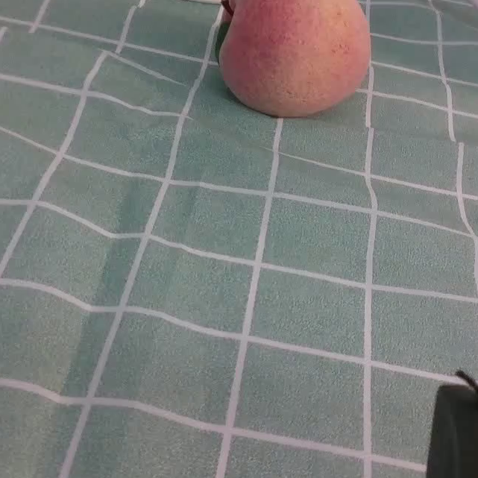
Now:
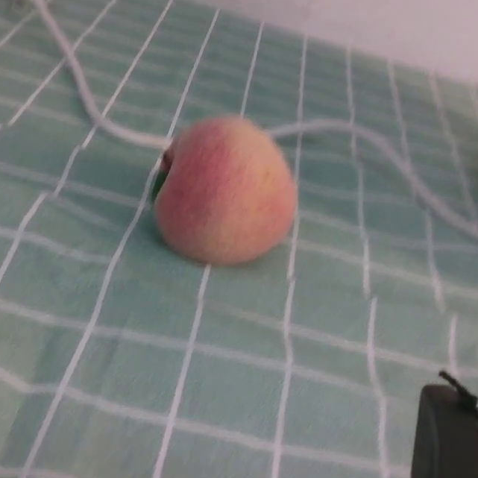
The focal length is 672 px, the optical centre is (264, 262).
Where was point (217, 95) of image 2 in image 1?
out of view
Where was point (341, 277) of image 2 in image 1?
[423, 124]
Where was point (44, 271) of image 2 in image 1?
[114, 127]
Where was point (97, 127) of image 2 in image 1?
out of view
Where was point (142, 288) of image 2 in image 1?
[215, 140]
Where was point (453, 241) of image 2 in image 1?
out of view
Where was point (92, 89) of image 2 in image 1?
out of view
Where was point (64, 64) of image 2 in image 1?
out of view
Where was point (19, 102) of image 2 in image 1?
out of view
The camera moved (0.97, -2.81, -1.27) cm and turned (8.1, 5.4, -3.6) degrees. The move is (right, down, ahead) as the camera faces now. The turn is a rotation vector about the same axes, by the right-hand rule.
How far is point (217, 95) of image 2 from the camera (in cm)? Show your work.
In image 1: out of view, so can't triangulate
Depth ≈ 56.2 cm
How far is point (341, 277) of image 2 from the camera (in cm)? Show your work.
In image 1: (423, 124)
Lens distortion: small
With the camera's turn undone = (423, 124) rotated by (-8.1, -5.4, 3.6) degrees = (360, 230)
Disparity in y = 230 - 277 = -47 px
Pixels from centre = 230 - 262 = -32 px
Depth = (focal length × move down - pixels from centre × move ahead) / disparity = (672 × (-2.81) - (-32) × (-1.27)) / (-47) = (-1888.32 - 40.64) / (-47) = -1928.96 / (-47) = 41.0 cm
